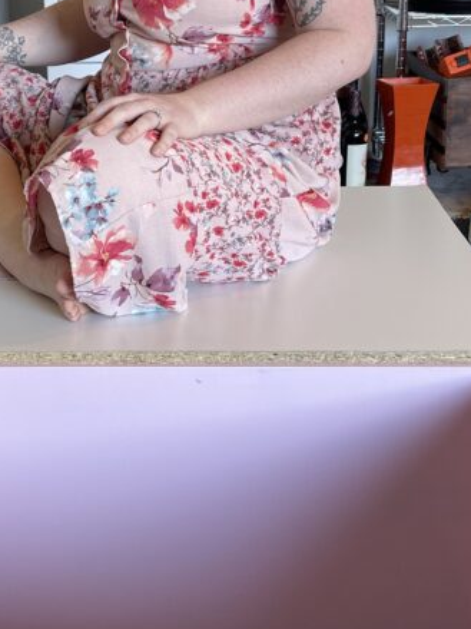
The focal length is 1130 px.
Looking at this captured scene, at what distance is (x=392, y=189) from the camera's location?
1.77m

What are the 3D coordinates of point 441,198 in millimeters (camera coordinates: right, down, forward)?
(550, -312, 3056)

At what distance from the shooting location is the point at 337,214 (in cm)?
162

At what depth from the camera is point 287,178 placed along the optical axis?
1.40 metres

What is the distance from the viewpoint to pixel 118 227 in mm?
1189

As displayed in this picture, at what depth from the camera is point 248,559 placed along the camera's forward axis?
1.26m

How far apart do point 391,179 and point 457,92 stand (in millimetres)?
286

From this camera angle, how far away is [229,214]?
1.28 m

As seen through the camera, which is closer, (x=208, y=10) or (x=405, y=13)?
(x=208, y=10)

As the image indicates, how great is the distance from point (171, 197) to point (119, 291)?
12cm

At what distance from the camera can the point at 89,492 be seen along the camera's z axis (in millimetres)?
1216

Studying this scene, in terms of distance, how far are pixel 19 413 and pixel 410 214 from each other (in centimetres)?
71

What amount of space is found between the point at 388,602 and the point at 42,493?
0.41 metres

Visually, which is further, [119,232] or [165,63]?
[165,63]

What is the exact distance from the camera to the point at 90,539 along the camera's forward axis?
1244 mm

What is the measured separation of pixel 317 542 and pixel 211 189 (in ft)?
1.33

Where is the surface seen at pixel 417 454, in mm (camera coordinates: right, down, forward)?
(190, 147, 1205)

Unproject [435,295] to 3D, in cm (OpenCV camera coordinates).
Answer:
(23, -2, 130)

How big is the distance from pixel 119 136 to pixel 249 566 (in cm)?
49

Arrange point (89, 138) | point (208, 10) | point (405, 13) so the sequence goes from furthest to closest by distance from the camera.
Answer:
point (405, 13) → point (208, 10) → point (89, 138)

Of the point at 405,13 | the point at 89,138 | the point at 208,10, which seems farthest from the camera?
the point at 405,13

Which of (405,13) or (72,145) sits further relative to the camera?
(405,13)

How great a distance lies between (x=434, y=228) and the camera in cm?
156
